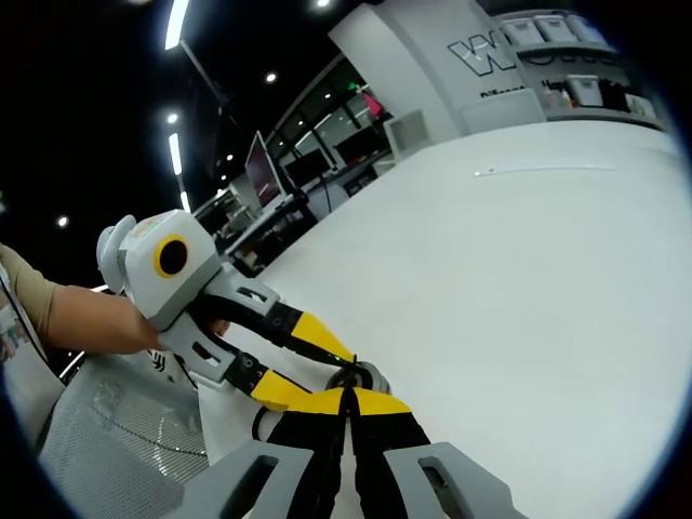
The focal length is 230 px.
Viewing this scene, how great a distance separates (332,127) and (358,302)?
3954mm

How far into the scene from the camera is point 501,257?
0.562 feet

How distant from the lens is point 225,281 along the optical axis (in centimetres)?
16.2

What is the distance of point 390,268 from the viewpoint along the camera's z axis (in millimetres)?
258

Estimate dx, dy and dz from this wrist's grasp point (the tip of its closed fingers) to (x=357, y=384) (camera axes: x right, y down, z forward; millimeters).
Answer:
(1, 7, 6)

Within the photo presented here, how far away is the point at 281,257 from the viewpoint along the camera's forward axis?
0.567 m

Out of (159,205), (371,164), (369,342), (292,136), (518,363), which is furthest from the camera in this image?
(292,136)

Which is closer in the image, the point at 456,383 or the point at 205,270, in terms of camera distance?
the point at 456,383

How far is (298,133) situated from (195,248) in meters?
4.499

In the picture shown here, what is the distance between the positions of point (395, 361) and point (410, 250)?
5.92 inches

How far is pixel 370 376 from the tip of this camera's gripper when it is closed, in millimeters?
10

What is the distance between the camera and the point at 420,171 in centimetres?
57.7

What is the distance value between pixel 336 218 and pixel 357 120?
10.668ft

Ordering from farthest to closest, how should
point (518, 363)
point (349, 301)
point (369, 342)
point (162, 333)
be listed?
point (349, 301), point (369, 342), point (162, 333), point (518, 363)

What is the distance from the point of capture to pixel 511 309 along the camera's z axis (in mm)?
128

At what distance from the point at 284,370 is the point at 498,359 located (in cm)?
18.7

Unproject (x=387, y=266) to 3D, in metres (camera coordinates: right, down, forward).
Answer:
(0.045, -0.009, 0.264)

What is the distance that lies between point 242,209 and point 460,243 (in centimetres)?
405.1

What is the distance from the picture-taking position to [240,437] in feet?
0.503

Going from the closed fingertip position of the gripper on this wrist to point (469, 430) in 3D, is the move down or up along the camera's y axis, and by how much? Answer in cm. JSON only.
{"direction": "down", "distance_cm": 2.0}

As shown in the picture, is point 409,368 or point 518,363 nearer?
point 518,363

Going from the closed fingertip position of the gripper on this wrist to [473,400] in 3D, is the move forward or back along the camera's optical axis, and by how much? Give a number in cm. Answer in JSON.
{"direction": "back", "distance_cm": 2.6}

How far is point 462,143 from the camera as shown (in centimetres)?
67.9

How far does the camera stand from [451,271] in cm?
19.6

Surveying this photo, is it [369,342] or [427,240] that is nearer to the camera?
[369,342]

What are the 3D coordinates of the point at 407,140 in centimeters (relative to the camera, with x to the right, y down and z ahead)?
(45.2, -104.2, 150.8)

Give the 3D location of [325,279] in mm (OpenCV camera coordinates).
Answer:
(-32, 7, 323)
